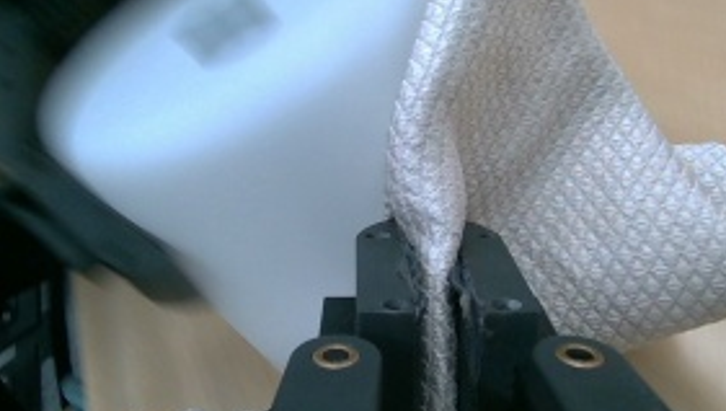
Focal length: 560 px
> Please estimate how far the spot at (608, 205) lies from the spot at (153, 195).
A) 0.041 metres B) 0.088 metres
B) 0.088 metres
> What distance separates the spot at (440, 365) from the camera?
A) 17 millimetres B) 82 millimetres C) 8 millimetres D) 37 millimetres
B) 82 millimetres
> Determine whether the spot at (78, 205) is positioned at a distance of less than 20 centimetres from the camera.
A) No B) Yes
B) Yes
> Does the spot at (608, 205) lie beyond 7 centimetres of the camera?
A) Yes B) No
A) Yes
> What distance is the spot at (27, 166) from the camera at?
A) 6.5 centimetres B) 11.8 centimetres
B) 11.8 centimetres
